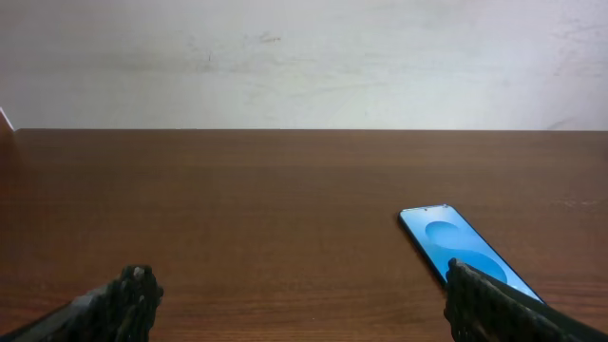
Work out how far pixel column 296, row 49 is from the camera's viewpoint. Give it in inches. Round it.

21 inches

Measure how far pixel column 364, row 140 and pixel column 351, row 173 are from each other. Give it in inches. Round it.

5 inches

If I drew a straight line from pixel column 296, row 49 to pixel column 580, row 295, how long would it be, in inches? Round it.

20 inches

